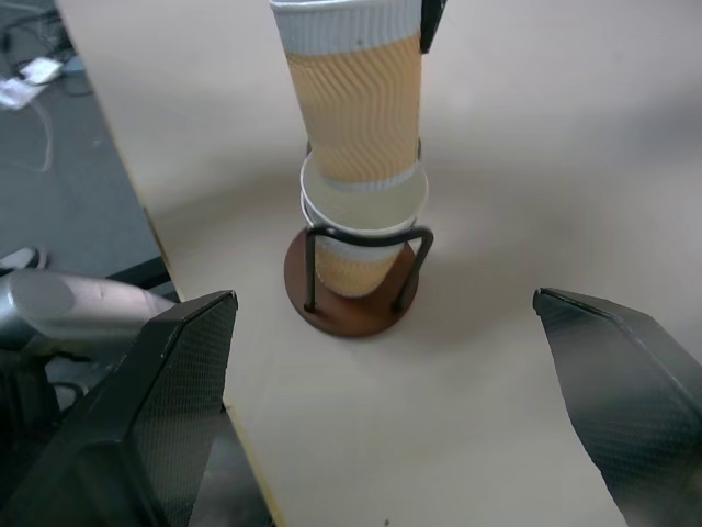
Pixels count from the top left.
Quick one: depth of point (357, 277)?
29.0 cm
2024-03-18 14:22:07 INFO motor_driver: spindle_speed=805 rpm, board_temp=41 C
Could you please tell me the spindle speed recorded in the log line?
805 rpm
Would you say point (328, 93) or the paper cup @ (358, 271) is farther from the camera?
the paper cup @ (358, 271)
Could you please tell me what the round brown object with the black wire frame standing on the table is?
A cup holder
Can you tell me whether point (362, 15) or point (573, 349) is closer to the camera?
point (573, 349)
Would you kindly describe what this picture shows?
A view between two black gripper fingers shows white paper cups with tan ribbed sleeves, one above the other, in a round brown holder with a black wire frame on a pale tabletop.
